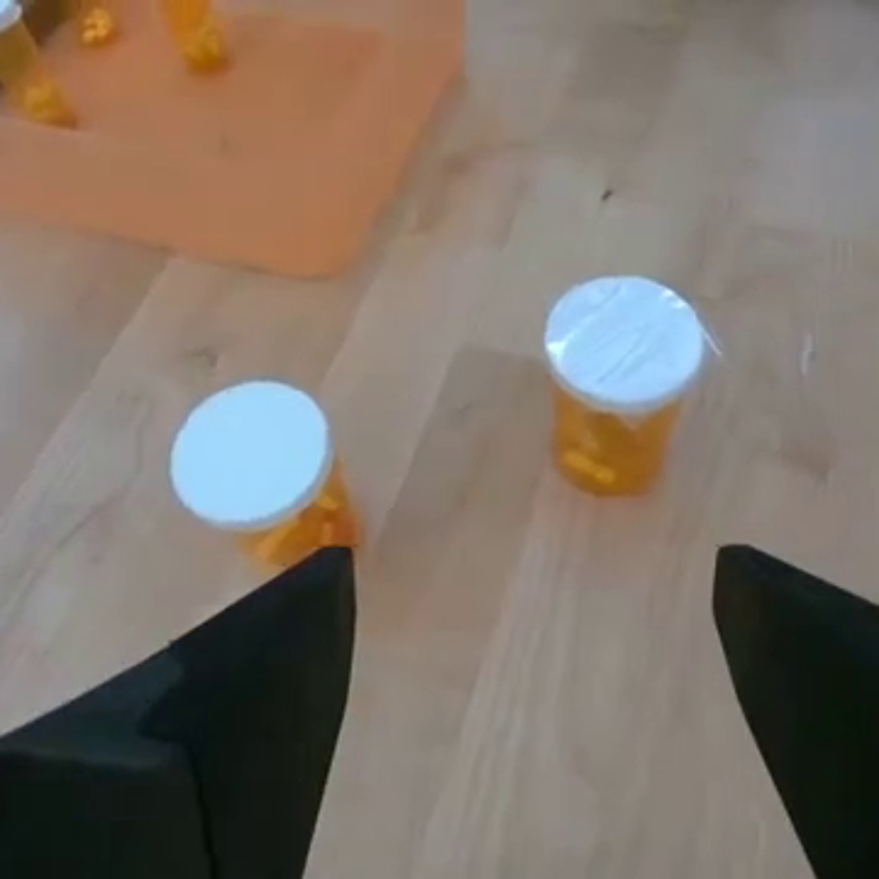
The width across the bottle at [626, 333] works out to 37 mm.
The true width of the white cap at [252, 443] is 43 mm.
